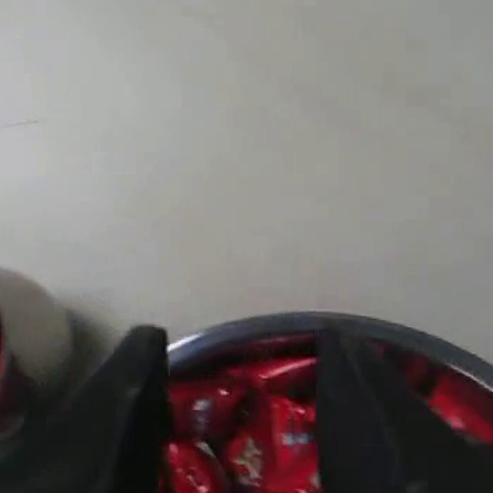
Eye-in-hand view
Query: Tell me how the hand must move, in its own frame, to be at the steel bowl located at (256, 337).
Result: Right by 0.5 cm; down by 6.6 cm; forward by 11.5 cm
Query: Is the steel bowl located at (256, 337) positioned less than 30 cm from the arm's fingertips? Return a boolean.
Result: True
